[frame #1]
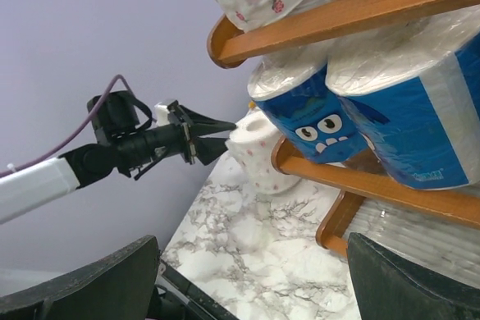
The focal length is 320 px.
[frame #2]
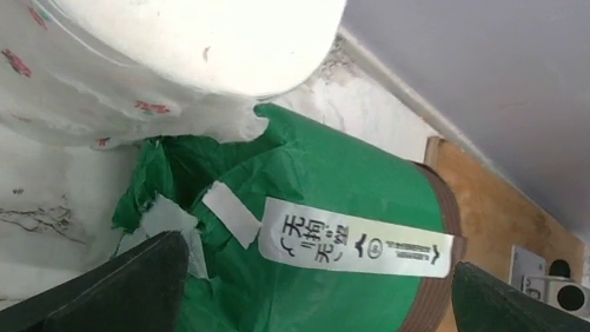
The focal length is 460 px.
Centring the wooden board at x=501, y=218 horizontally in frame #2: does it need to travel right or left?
Left

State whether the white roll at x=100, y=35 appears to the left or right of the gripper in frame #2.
Left

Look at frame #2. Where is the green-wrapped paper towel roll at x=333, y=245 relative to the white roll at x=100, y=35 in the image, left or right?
Right

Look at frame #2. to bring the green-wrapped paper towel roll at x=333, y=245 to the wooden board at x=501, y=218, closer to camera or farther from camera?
Farther

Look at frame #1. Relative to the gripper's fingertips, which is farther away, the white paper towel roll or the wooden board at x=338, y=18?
The white paper towel roll

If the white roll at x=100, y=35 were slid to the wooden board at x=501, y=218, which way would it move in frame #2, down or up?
Down

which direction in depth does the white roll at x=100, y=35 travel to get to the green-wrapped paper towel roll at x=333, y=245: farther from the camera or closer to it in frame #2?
Farther

